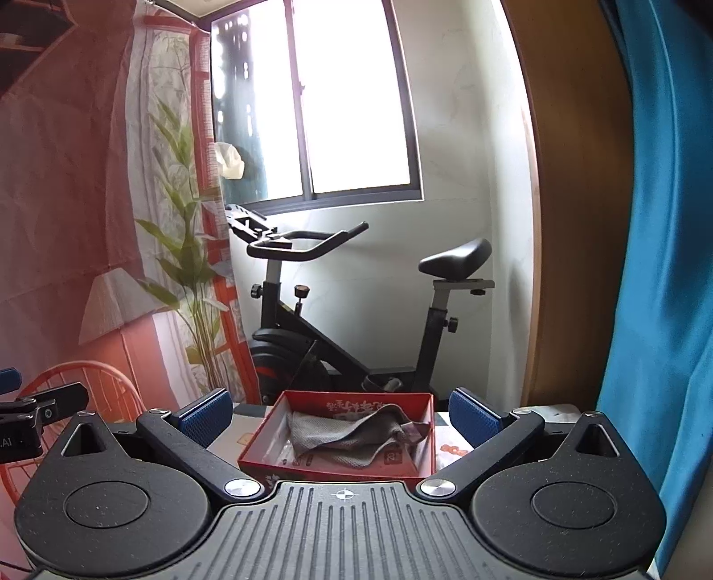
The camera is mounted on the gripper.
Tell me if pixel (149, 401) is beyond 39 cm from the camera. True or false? True
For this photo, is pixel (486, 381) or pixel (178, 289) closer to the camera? Pixel (178, 289)
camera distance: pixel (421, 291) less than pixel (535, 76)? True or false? False
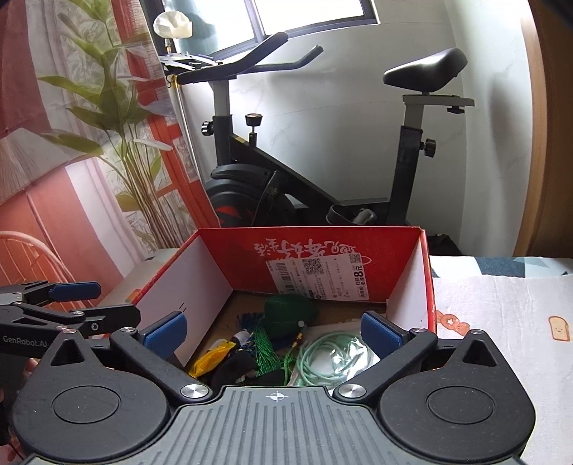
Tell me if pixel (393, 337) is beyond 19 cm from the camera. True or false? False
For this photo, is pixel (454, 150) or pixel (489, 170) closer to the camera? Pixel (489, 170)
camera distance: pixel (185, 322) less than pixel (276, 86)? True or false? True
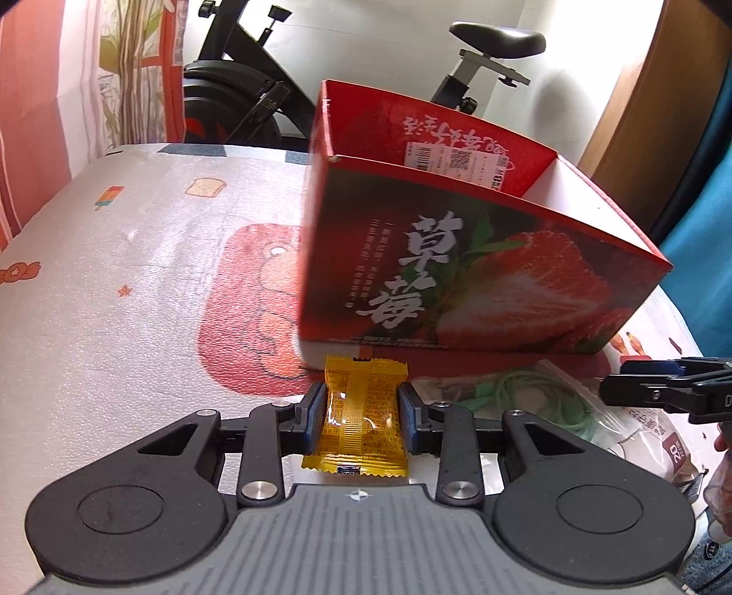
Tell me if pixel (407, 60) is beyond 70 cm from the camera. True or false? True
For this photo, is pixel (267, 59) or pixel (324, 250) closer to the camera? Pixel (324, 250)
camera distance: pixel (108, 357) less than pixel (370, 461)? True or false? False
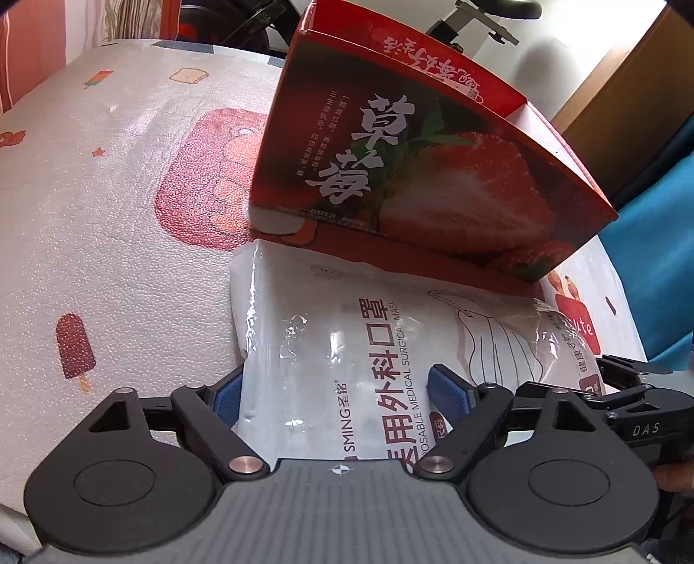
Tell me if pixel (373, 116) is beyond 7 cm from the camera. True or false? True
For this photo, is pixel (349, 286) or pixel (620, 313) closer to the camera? Pixel (349, 286)
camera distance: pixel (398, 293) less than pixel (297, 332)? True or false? False
